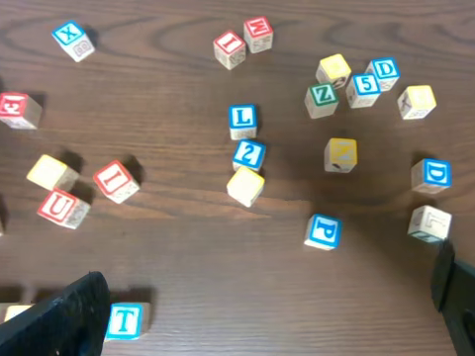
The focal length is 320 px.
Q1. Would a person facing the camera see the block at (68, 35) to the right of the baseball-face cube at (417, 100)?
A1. yes

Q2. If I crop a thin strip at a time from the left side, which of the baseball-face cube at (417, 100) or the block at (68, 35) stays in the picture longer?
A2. the baseball-face cube

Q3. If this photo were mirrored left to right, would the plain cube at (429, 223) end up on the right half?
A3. no

